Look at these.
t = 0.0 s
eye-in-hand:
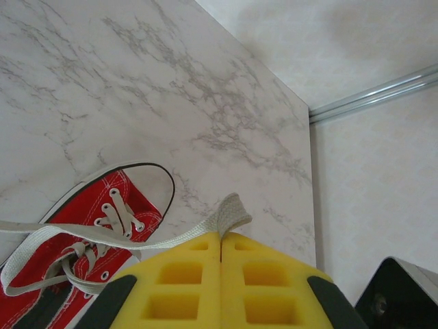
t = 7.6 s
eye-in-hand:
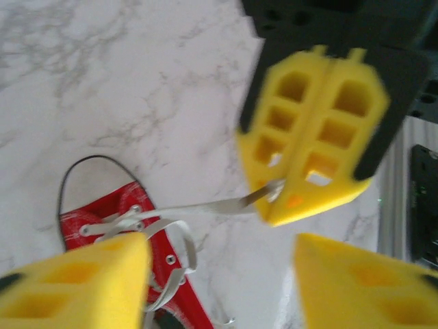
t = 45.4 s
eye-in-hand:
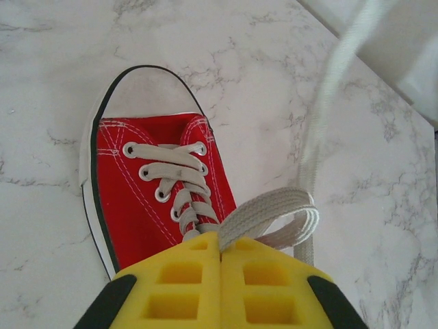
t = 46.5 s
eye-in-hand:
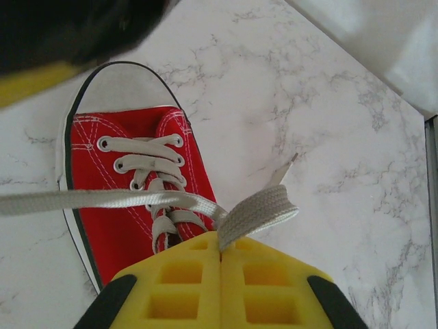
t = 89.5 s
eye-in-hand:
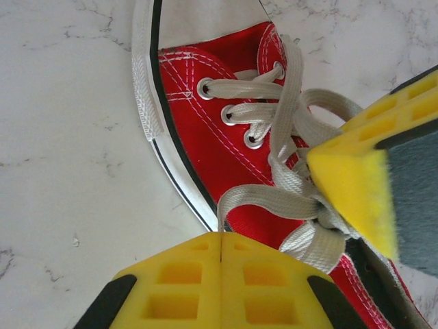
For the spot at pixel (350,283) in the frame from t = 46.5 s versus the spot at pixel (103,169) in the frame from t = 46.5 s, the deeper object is the spot at pixel (350,283) in the frame from t = 46.5 s.
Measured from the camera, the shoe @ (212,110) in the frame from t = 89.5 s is 0.13 m away.
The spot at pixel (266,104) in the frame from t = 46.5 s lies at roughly 0.31 m from the camera.
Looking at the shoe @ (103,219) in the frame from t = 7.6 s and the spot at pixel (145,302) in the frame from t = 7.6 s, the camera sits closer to the spot at pixel (145,302) in the frame from t = 7.6 s.
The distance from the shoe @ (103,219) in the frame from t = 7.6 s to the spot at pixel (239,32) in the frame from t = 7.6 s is 0.39 m.
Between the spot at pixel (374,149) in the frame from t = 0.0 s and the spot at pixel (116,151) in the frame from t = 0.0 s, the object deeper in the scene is the spot at pixel (374,149) in the frame from t = 0.0 s.
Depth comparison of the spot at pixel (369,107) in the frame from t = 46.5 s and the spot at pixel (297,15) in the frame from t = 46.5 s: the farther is the spot at pixel (297,15) in the frame from t = 46.5 s.
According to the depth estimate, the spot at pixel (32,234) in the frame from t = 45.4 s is 0.14 m from the camera.
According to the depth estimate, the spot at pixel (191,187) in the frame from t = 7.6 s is 0.31 m from the camera.
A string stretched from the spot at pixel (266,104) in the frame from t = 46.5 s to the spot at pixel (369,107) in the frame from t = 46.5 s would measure 0.22 m.
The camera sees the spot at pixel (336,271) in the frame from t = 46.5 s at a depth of 0.23 m.
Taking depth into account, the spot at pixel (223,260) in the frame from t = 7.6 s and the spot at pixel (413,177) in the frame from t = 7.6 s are 0.33 m apart.
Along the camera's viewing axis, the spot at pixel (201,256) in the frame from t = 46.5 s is 0.07 m out.
